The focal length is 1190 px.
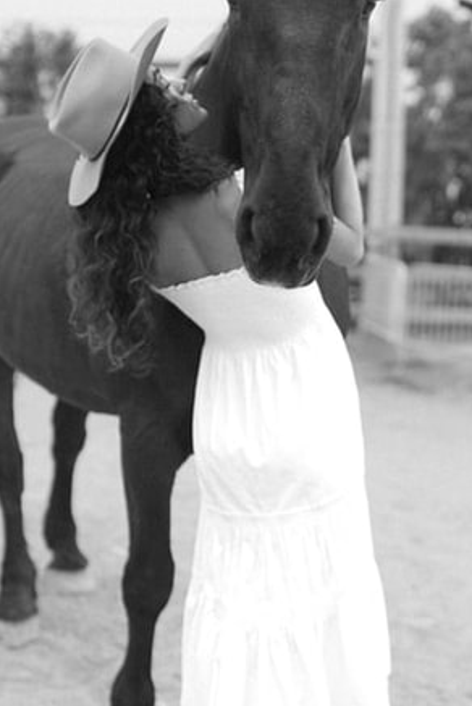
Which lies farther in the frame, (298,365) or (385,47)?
(385,47)

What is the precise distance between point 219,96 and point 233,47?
0.21 m

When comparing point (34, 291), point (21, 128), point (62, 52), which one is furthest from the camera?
point (62, 52)

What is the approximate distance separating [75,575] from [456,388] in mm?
6528

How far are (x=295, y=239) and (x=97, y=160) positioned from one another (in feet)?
2.27

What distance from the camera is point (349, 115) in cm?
224

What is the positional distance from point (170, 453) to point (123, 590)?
398 mm

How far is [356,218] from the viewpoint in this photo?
242 centimetres

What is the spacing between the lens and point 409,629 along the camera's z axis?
14.2 ft

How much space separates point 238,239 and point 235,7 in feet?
1.54

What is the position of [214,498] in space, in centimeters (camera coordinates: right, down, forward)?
(-5, 31, 257)

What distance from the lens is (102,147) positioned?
248 cm

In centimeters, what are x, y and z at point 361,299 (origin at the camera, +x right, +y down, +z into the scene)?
(128, -54, 1212)

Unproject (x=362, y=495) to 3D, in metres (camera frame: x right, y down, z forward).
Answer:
(0.28, 0.31, 2.61)

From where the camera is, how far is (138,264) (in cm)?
252

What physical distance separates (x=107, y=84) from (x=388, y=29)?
32.7 feet

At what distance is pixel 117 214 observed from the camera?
2.54 m

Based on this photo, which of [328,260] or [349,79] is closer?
[349,79]

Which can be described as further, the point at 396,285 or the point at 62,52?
the point at 62,52

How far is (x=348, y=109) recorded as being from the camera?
223cm

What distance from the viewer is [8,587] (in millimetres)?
4232

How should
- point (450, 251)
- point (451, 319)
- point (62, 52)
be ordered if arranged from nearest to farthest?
point (451, 319)
point (450, 251)
point (62, 52)

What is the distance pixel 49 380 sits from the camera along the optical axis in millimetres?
3587
